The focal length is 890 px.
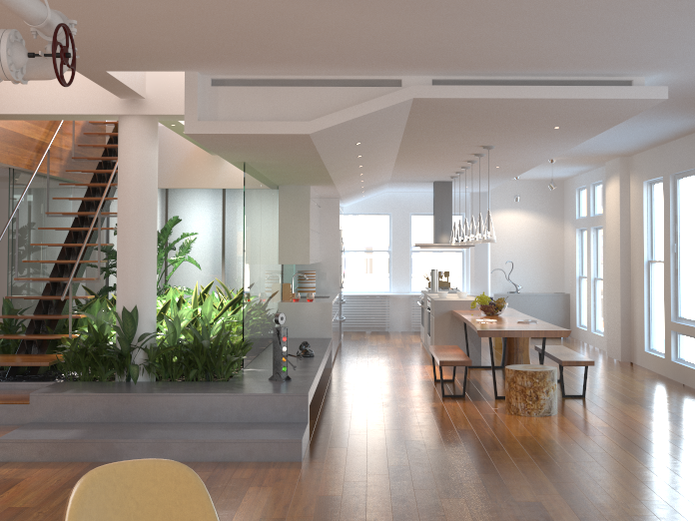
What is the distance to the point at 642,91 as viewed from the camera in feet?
20.2

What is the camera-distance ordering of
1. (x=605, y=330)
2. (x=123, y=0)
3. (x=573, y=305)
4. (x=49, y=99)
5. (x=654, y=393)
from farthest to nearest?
(x=573, y=305) → (x=605, y=330) → (x=654, y=393) → (x=49, y=99) → (x=123, y=0)

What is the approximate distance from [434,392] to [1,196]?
259 inches

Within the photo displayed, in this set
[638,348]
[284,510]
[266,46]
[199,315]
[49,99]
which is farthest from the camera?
[638,348]

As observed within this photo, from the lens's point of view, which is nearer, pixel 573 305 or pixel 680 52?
pixel 680 52

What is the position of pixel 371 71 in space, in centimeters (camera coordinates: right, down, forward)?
(17, -133, 617)

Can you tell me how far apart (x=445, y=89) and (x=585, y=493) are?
2.84 meters

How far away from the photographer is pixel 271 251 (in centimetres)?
1034

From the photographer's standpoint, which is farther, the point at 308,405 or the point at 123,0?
the point at 308,405

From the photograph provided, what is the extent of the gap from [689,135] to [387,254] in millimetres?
7572

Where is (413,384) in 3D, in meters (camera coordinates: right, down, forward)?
(0.72, 1.35, 9.65)

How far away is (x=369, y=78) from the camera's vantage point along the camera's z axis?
6.33 meters

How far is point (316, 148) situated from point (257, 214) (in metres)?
2.13

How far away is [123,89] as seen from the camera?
273 inches

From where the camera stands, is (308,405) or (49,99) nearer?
(308,405)

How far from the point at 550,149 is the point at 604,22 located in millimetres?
4485

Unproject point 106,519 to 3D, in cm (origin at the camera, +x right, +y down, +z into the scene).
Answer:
(-76, 82, 288)

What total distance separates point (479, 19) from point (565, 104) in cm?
188

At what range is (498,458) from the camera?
244 inches

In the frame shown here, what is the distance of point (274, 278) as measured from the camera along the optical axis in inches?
421

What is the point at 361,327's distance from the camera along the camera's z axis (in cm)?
1615

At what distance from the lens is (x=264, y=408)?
6743mm

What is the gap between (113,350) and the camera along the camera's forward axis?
7.37 meters
